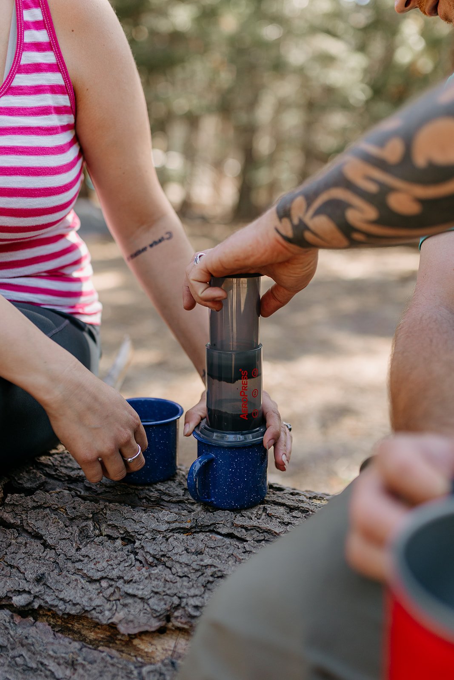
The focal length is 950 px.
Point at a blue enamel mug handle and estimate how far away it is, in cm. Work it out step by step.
Position in the image: (195, 477)
Edges: (195, 500), (202, 454)
Apparent size = √((202 − 195)² + (500 − 454)²) = 47 px
Actual size ≈ 4.9 cm
Distance from the camera = focal length × actual size / apparent size = 950 × 4.9 / 47 = 99.0 cm
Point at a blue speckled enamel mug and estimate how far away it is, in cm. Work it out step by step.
Position in the image: (157, 439)
Edges: (153, 483), (160, 399)
Apparent size = √((160 − 153)² + (483 − 399)²) = 84 px
Actual size ≈ 9.6 cm
Distance from the camera = focal length × actual size / apparent size = 950 × 9.6 / 84 = 108.6 cm
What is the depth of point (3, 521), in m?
1.030
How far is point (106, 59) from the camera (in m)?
1.086
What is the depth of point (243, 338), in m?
1.003
